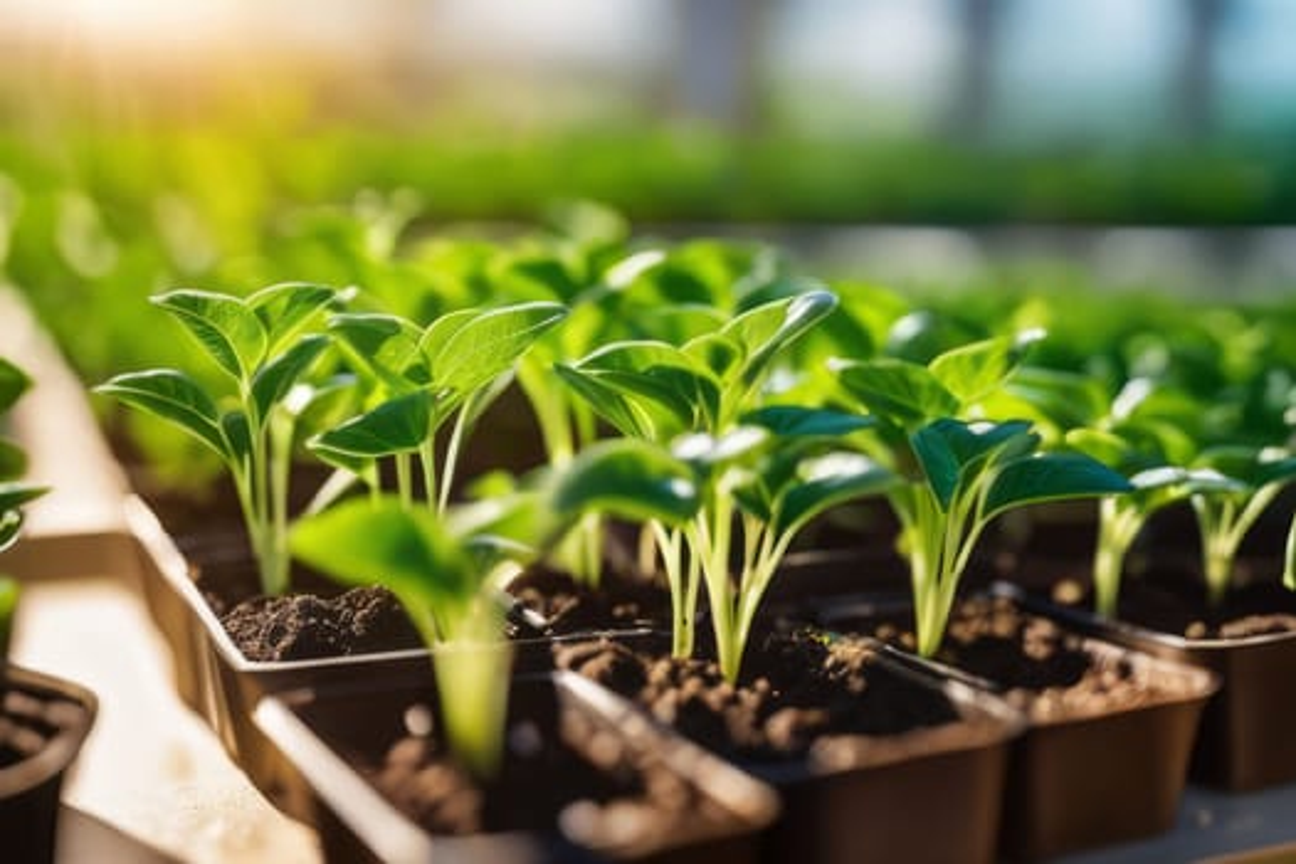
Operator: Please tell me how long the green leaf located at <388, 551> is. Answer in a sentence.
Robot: I'd guess 27 millimeters.
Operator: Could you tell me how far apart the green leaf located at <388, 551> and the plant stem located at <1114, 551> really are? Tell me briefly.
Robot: roughly 197 millimeters
